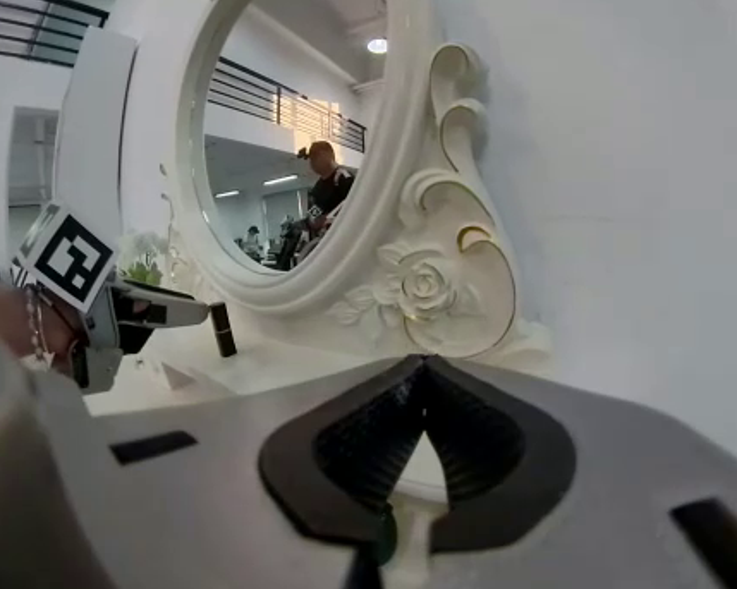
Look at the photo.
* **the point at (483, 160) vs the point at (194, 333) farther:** the point at (194, 333)
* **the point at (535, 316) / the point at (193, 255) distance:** 54.2cm
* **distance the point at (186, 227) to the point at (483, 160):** 50.3cm
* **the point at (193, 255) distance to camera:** 44.1cm
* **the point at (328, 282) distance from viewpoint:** 30.0cm
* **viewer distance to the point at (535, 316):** 25.8cm
